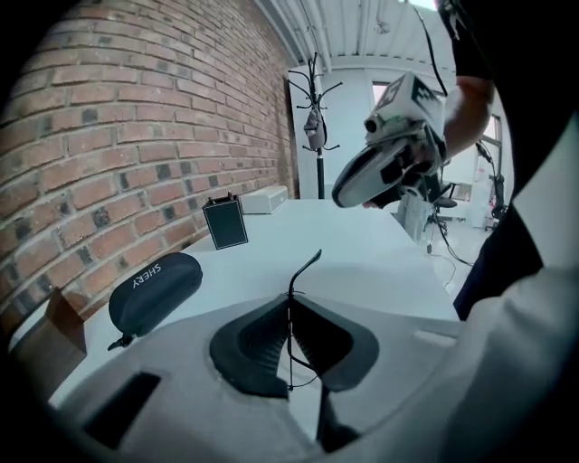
The spot at pixel (178, 278) is less than 30 cm from camera, true? True or false?

true

Find the distance between the spot at pixel (308, 242) and the camera.

about 32.5 cm

Can you see whether the spot at pixel (232, 149) or the spot at pixel (285, 140) is farther from the camera?

the spot at pixel (285, 140)

If you measured straight from the spot at pixel (308, 242) to the spot at pixel (178, 278) with a ruler, what would you get?

about 26.9 cm

Checking: how far is the spot at pixel (308, 175) from my camera right now?

about 122.7 cm

Quick sanity check: the spot at pixel (242, 136) more than 27 cm out from the camera? True or false?

true

